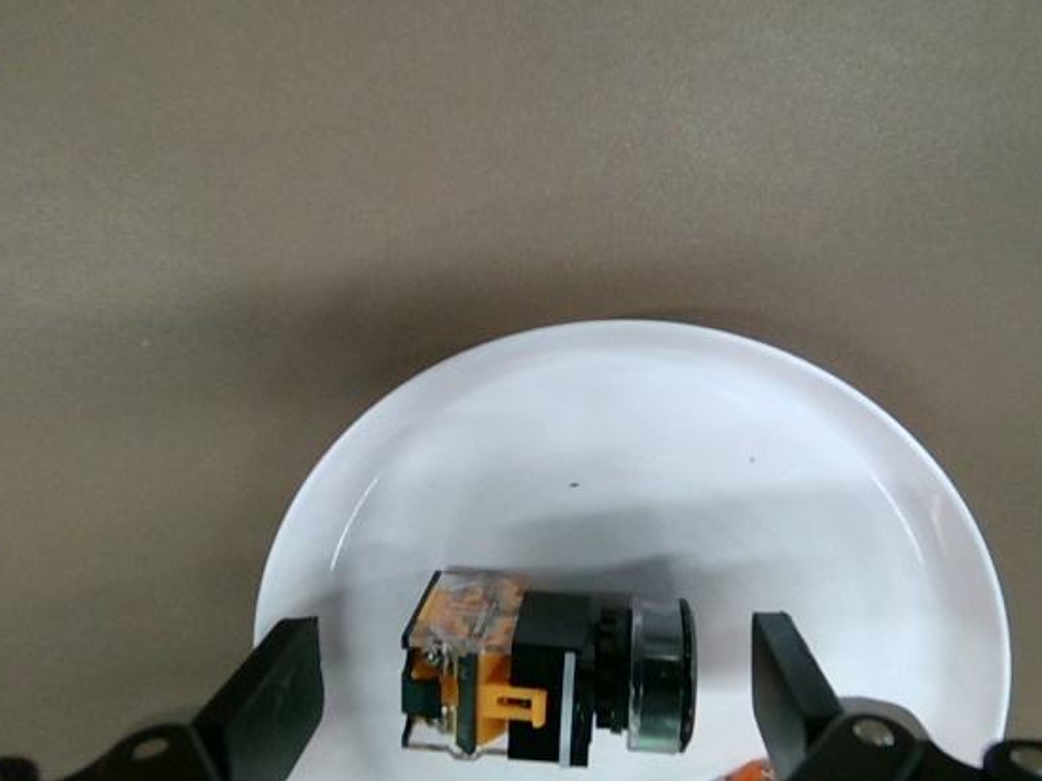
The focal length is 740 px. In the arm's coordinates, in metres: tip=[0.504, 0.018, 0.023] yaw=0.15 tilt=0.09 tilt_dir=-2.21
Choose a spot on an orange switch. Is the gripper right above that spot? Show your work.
Orange switch: at (542, 672)
Where the gripper would land: (545, 580)
Gap right in the picture ≈ 0.001 m
Gap up in the picture ≈ -0.012 m
Picture right, in the arm's axes = (cos(yaw), sin(yaw)) = (cos(0.15), sin(0.15)) = (0.989, 0.149)
Picture up, in the arm's axes = (-sin(yaw), cos(yaw)) = (-0.149, 0.989)
Move = gap right × picture right + gap up × picture up = 0.001 × (0.989, 0.149) + (-0.012) × (-0.149, 0.989) = (0.003, -0.012) m
Target = tip + move = (0.504, 0.018) + (0.003, -0.012) = (0.507, 0.006) m
Length of the move = √(0.003² + (-0.012)²) = 0.012 m
Lined up (within 0.02 m)? 0.012 < 0.02, so yes
